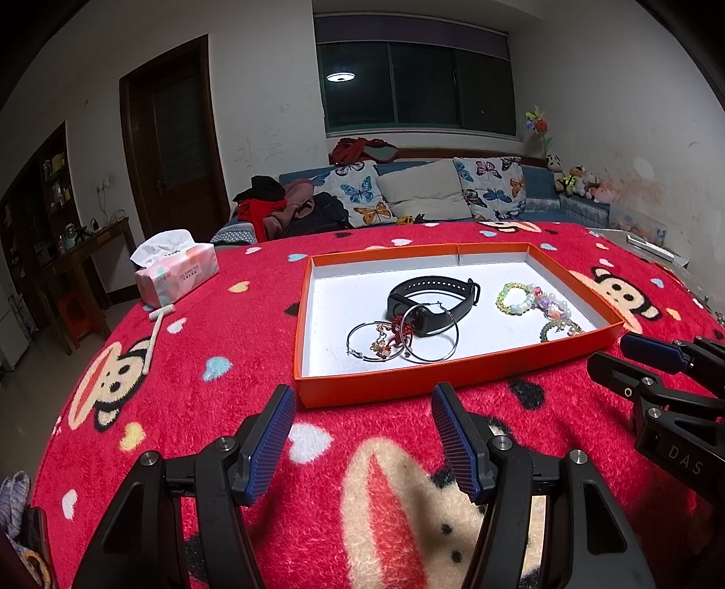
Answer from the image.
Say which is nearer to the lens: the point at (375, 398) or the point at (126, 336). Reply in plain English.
The point at (375, 398) and the point at (126, 336) differ in depth, and the closer of them is the point at (375, 398).
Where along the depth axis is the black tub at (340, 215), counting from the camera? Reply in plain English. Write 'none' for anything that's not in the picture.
none
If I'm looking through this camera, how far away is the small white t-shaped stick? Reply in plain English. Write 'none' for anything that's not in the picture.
The scene depth at the small white t-shaped stick is 276mm.
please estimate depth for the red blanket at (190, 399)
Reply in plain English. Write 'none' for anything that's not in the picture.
From where the picture was taken, the red blanket at (190, 399) is about 195mm away.
